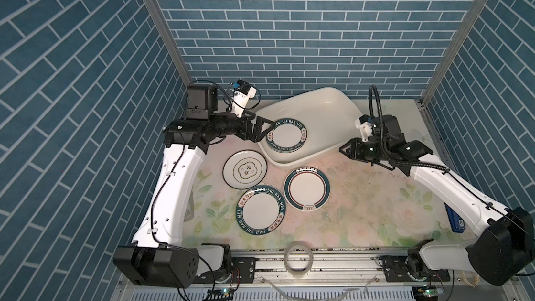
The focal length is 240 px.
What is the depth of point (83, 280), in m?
0.612
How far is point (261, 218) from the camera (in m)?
0.851
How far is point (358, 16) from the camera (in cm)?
92.8
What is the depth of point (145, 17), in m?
0.874
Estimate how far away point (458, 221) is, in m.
0.824
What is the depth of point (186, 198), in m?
0.448
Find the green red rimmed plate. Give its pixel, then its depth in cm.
(306, 188), 92.6 cm
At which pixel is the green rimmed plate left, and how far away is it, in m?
(260, 209), 0.867 m
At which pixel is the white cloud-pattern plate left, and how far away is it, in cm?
(243, 169), 97.5 cm
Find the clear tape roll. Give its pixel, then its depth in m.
(295, 274), 0.714 m
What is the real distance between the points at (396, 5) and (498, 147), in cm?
61.6
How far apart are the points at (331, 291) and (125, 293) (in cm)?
62.1
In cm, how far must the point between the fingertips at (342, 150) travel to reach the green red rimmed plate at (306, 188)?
23.3
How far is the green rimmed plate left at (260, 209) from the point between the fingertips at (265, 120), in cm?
36.4
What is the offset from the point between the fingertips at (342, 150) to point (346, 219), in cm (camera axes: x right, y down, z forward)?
2.4, 25.6, 5.1
